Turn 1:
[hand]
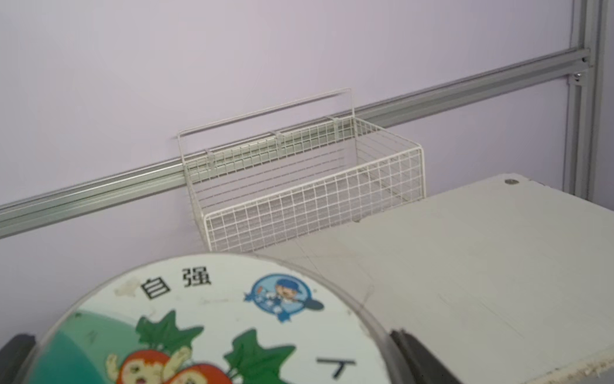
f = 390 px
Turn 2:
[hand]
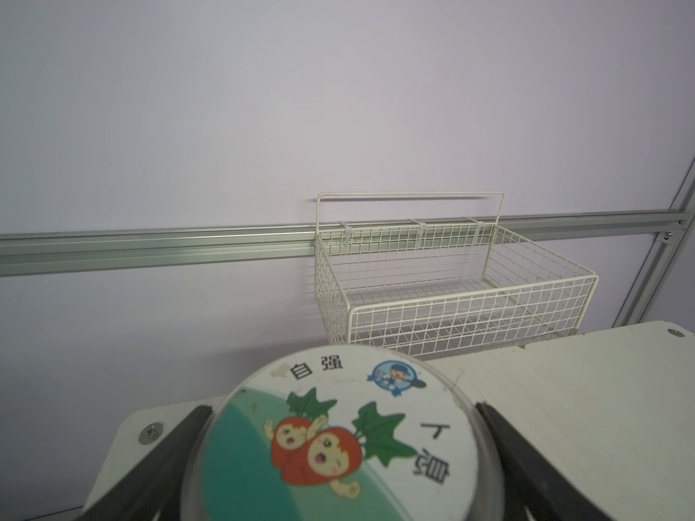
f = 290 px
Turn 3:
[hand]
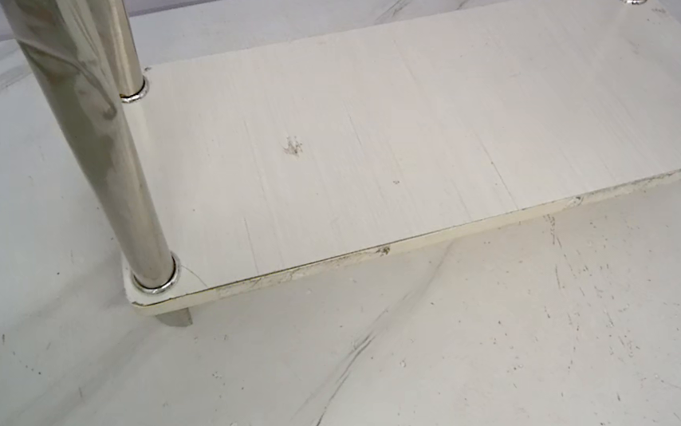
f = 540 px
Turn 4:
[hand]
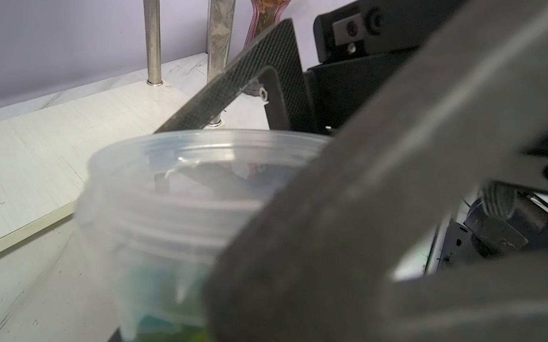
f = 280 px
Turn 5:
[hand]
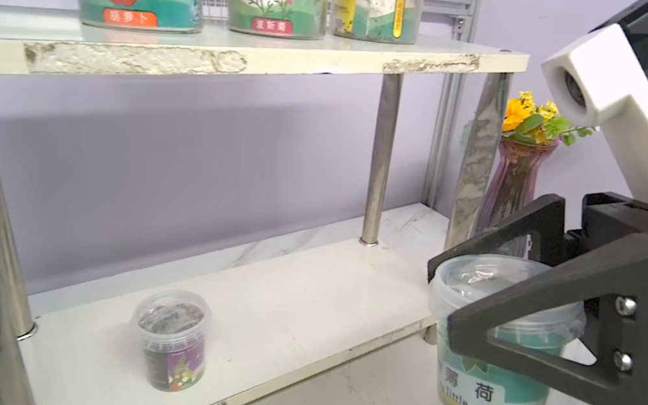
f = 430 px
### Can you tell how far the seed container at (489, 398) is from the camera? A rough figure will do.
0.19 meters

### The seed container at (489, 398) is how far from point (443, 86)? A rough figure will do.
0.84 meters

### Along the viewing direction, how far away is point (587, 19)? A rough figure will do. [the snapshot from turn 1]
0.73 meters

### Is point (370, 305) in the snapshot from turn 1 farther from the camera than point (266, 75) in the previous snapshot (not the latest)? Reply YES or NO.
YES

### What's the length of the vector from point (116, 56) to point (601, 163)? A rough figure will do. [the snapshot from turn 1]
0.84 meters

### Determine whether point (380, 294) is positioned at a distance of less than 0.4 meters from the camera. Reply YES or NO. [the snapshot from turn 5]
NO

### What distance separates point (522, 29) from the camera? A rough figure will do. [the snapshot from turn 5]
0.82 meters

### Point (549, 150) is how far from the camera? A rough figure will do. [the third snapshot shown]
0.41 meters

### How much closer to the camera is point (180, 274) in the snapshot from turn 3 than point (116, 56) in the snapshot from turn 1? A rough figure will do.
0.12 meters

